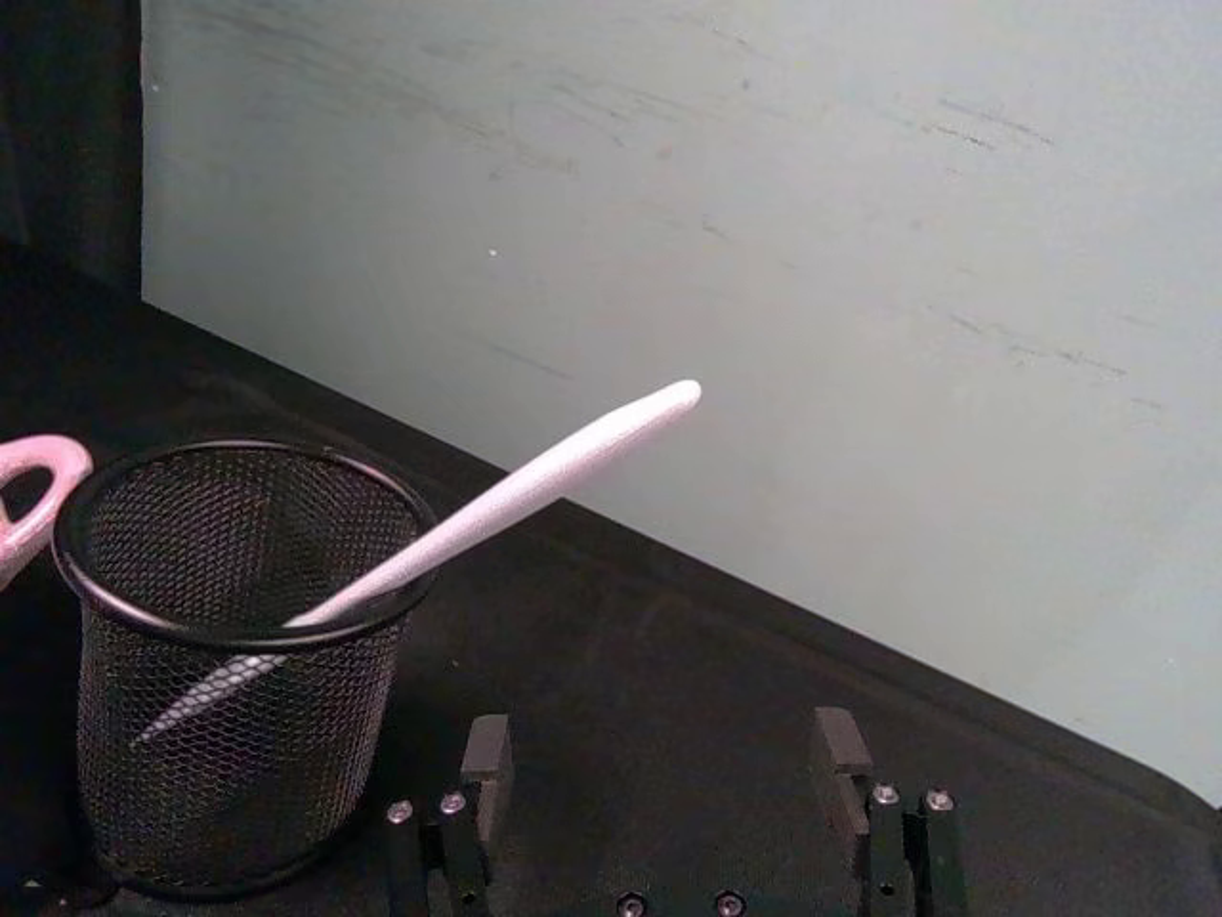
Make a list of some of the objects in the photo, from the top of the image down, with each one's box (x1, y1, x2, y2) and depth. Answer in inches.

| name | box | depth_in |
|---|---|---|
| white stick | [136, 380, 701, 741] | 6.8 |
| black mesh pen holder | [55, 441, 433, 898] | 7.0 |

